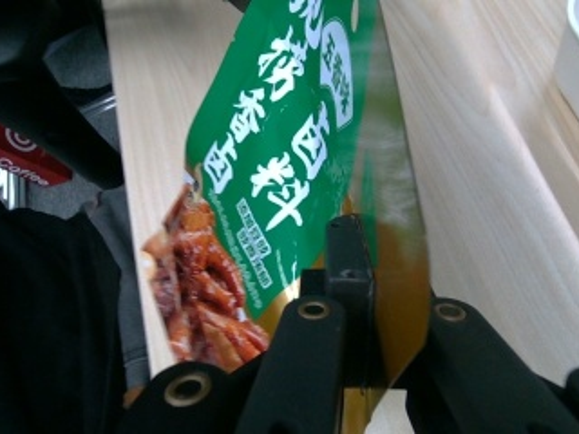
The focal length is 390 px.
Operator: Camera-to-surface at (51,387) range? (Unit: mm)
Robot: 299mm
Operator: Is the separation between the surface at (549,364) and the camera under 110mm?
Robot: Nope
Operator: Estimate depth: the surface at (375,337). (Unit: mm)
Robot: 78mm
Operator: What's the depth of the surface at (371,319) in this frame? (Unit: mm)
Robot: 79mm
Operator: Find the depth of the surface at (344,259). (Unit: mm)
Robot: 84mm
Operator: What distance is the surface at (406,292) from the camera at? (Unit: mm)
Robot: 67mm
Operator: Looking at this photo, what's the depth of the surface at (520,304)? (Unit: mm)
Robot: 183mm
